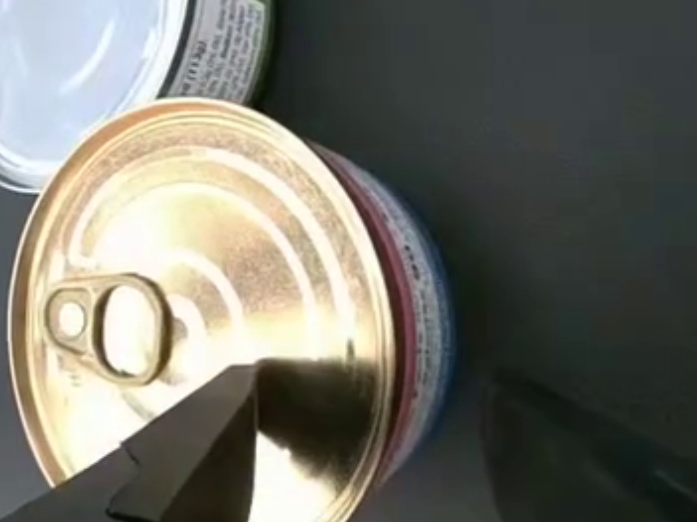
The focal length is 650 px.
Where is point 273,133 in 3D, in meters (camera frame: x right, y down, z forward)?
(-0.012, -0.020, 0.100)

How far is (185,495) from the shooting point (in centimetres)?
6.5

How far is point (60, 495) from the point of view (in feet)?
0.203

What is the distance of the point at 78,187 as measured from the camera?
117 mm

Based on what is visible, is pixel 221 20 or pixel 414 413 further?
pixel 221 20

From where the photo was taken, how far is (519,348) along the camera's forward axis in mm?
123

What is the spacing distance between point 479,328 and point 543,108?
0.043 m

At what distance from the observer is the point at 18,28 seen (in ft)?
0.438

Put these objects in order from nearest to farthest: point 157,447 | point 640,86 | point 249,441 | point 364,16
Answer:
point 157,447, point 249,441, point 640,86, point 364,16

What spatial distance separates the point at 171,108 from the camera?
0.107 m

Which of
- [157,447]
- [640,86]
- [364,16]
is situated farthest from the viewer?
[364,16]

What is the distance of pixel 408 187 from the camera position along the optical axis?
132 millimetres

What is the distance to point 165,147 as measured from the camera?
109 millimetres

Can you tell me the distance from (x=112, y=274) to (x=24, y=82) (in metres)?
0.050

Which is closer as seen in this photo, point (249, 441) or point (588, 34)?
point (249, 441)

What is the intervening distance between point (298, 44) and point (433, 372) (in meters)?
0.078

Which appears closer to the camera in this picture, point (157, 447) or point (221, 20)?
point (157, 447)

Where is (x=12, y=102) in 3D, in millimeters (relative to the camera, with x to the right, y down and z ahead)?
(-71, -33, 132)

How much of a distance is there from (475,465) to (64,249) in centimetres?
9.0

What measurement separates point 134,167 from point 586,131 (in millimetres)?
81

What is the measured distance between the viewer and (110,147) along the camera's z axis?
11.4 centimetres

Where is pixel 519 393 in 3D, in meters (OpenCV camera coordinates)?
(0.024, 0.019, 0.093)

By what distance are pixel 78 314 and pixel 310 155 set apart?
54 mm
